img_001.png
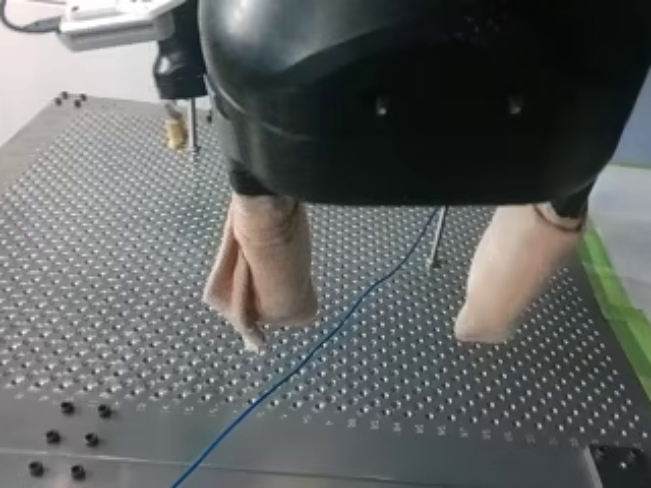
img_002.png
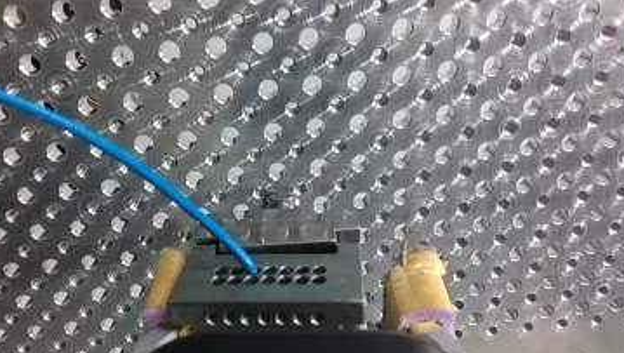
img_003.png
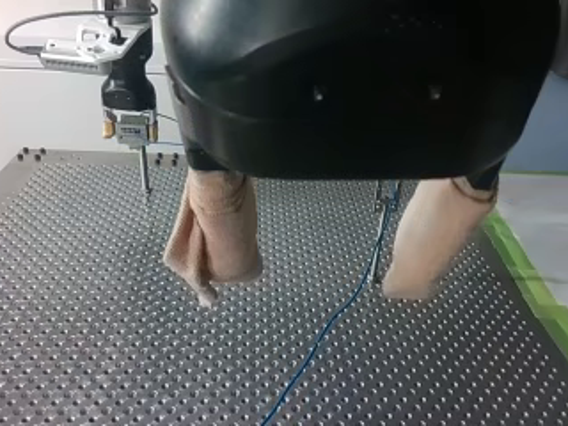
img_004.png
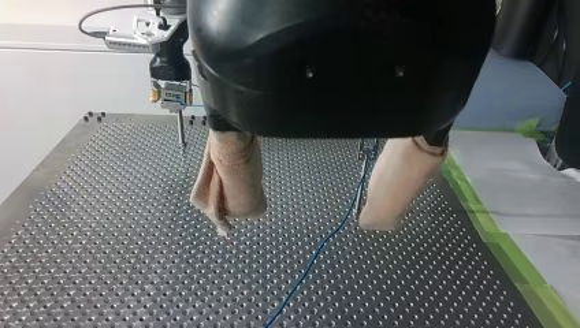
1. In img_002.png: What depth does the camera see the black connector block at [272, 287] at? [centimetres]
The depth of the black connector block at [272, 287] is 11.2 cm.
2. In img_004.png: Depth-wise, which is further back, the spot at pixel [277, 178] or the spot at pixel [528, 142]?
Between the spot at pixel [277, 178] and the spot at pixel [528, 142], the greater distance from the camera belongs to the spot at pixel [528, 142].
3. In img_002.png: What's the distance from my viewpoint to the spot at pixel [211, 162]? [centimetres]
The camera's distance to the spot at pixel [211, 162] comes out to 24.5 cm.
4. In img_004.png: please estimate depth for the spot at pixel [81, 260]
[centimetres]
The spot at pixel [81, 260] is at a depth of 58.5 cm.
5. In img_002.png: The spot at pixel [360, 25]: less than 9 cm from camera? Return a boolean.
false
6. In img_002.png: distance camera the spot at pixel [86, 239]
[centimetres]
In camera coordinates, the spot at pixel [86, 239] has a depth of 25.5 cm.
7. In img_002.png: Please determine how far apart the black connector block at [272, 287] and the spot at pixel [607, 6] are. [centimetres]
The distance of the black connector block at [272, 287] from the spot at pixel [607, 6] is about 20.2 cm.
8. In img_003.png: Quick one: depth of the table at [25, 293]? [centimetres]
From the lens, the table at [25, 293] is about 66.0 cm away.
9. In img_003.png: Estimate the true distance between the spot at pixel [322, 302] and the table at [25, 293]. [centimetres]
Straight-line distance, the spot at pixel [322, 302] to the table at [25, 293]: 36.0 cm.
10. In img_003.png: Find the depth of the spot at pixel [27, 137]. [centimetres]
The image puts the spot at pixel [27, 137] at a depth of 142.1 cm.
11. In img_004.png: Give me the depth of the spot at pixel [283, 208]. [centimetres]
Measured from the camera, the spot at pixel [283, 208] is 72.0 cm away.
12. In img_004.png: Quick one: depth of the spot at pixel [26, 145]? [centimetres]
The distance from the camera to the spot at pixel [26, 145] is 147.5 cm.
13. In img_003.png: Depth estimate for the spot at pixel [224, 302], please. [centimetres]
The z-distance from the camera to the spot at pixel [224, 302] is 66.1 cm.
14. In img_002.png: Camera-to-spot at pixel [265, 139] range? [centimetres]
In camera coordinates, the spot at pixel [265, 139] has a depth of 24.2 cm.
